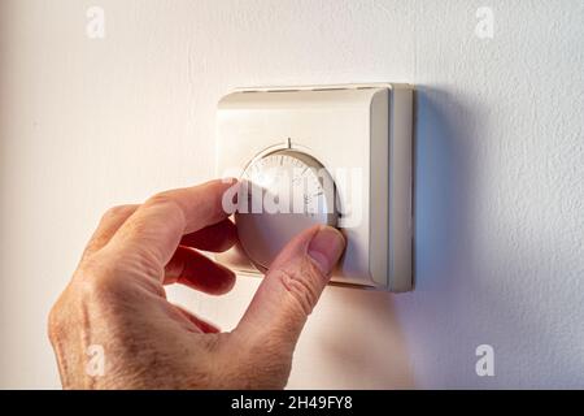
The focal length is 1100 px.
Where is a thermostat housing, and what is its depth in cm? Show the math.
Location: (349, 161)
Opposite edges: (251, 89), (412, 289)
Apparent span = sqrt((412 - 251)^2 + (289 - 89)^2) = 257 px
Actual span: about 10.5 cm
Depth = focal length * actual span / apparent span = 1100 * 10.5 / 257 = 44.9 cm
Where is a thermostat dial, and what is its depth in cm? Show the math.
Location: (282, 202)
Opposite edges: (245, 252), (314, 159)
Apparent span = sqrt((314 - 245)^2 + (252 - 159)^2) = 116 px
Actual span: about 4.8 cm
Depth = focal length * actual span / apparent span = 1100 * 4.8 / 116 = 45.5 cm
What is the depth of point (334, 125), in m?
0.450
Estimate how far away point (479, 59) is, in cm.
43.8
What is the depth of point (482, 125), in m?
0.439
